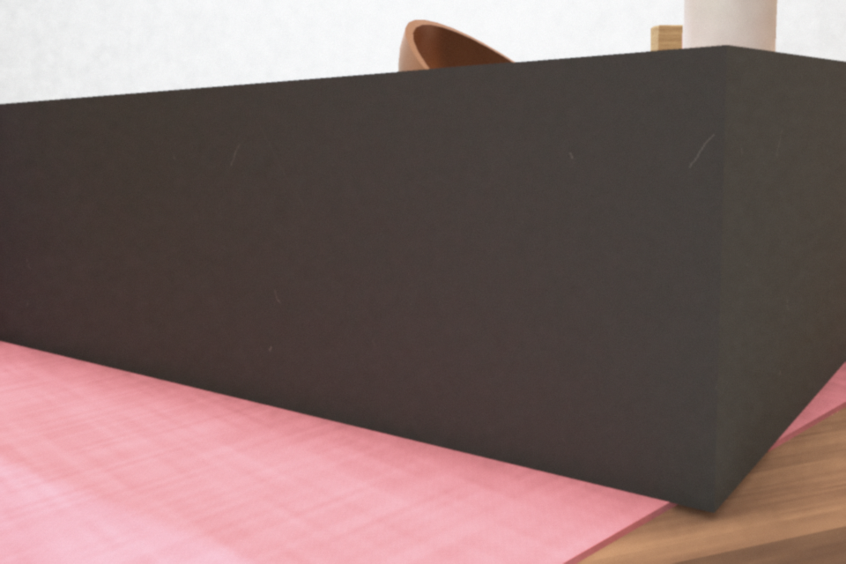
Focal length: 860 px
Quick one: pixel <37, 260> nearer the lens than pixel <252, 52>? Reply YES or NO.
YES

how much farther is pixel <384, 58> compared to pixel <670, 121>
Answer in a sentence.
Behind pixel <670, 121>, at a greater camera distance, sits pixel <384, 58>, by 364 cm.

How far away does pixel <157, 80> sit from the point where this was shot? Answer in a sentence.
The image puts pixel <157, 80> at a depth of 404 cm.

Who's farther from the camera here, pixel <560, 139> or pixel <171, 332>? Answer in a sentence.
From the camera's viewpoint, the farther of pixel <560, 139> and pixel <171, 332> is pixel <171, 332>.

